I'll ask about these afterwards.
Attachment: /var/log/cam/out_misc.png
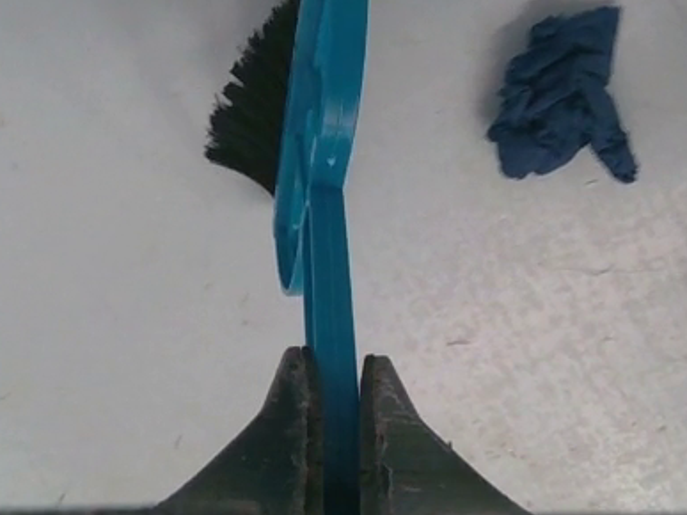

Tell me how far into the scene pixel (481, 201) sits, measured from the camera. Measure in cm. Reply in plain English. It's 24.8 centimetres away.
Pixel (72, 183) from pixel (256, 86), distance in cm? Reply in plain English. Approximately 7.0 centimetres.
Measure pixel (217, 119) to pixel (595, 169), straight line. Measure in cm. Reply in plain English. That's roughly 12.0 centimetres.
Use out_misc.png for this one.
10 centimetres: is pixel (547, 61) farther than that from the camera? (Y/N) Y.
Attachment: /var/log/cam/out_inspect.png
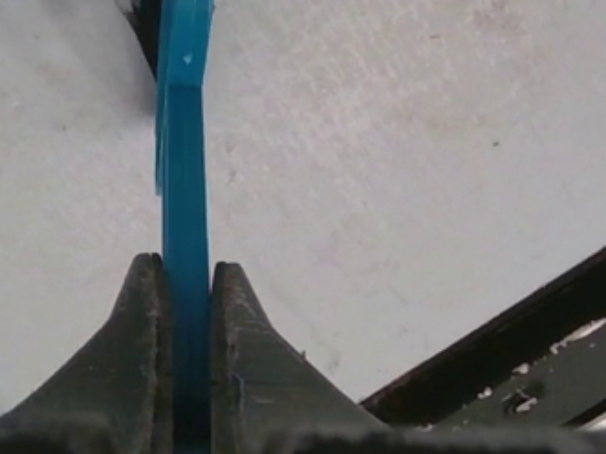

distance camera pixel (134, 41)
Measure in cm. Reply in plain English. 22.9 centimetres from the camera.
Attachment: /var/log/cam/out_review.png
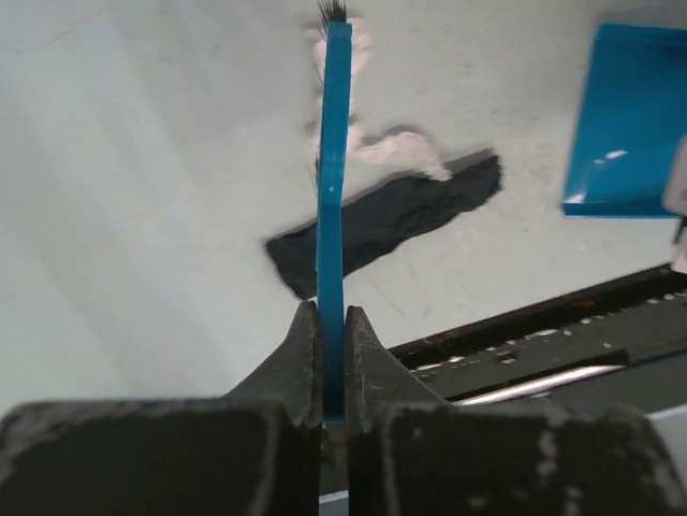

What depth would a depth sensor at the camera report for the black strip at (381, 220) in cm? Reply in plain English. Roughly 34.7 centimetres from the viewpoint.
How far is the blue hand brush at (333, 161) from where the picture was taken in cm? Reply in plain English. That's 15.9 centimetres.
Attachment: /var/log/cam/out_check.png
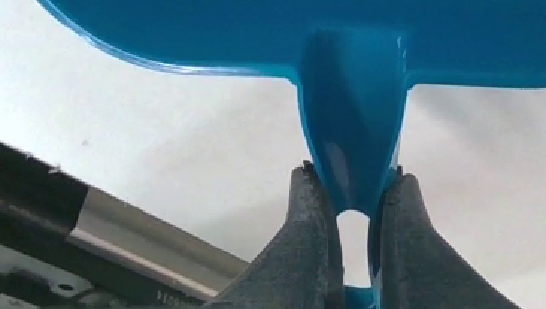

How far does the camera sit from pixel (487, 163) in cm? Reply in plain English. Approximately 19.5 centimetres.
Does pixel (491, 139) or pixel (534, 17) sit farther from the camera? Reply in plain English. Pixel (491, 139), by depth.
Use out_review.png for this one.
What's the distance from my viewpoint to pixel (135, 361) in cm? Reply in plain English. Pixel (135, 361) sits about 40.2 centimetres away.
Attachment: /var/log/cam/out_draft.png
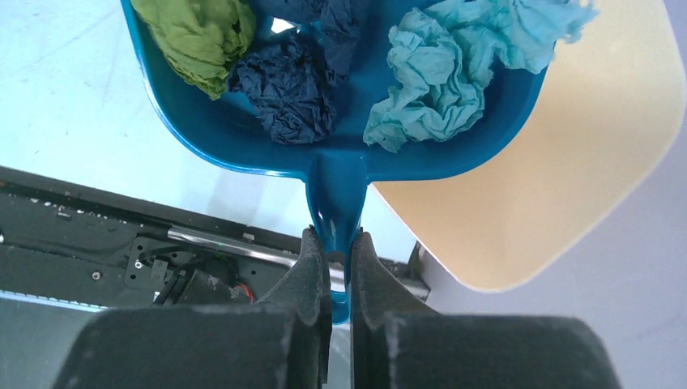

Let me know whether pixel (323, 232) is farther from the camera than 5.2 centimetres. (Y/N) Y.
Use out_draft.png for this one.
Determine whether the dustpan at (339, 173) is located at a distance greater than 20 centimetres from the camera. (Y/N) N.
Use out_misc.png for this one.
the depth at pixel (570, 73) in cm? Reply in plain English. Depth: 21.6 centimetres.
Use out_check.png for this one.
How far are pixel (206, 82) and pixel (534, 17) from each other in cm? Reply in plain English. Estimated: 9.4 centimetres.
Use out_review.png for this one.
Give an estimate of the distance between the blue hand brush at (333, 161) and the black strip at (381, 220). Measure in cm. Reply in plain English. It's about 19.1 centimetres.
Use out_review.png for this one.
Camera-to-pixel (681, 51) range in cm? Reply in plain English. That's 29.9 centimetres.
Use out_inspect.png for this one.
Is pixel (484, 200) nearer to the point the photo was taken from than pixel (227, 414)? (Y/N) N.
